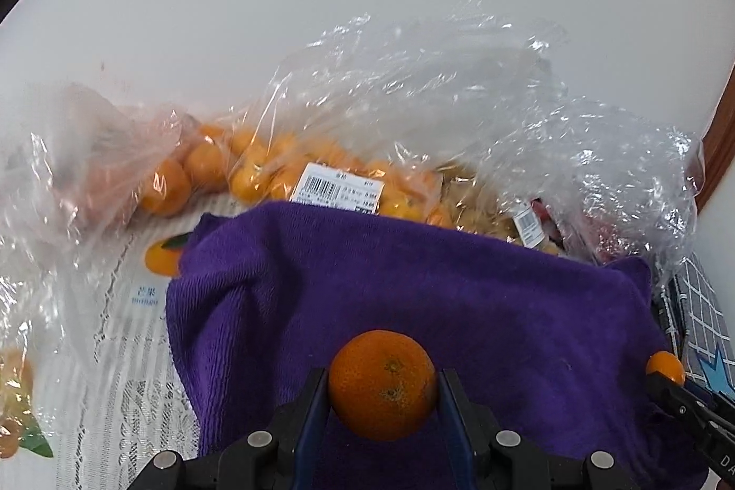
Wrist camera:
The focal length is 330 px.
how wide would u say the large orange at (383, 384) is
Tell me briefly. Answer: About 3.7cm across.
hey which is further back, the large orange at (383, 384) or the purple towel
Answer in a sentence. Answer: The purple towel lies farther out.
